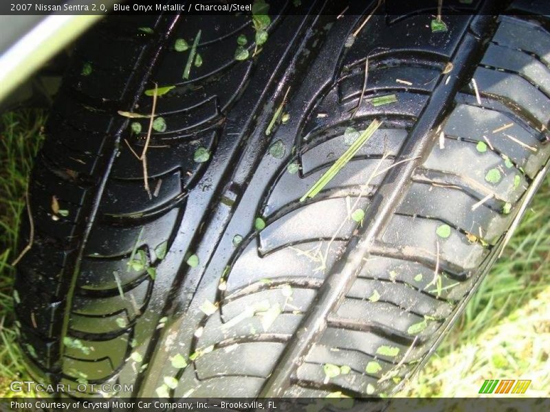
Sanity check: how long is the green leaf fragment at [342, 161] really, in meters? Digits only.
0.047
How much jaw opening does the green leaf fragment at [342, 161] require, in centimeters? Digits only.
0.4
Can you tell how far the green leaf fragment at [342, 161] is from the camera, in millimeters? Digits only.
326
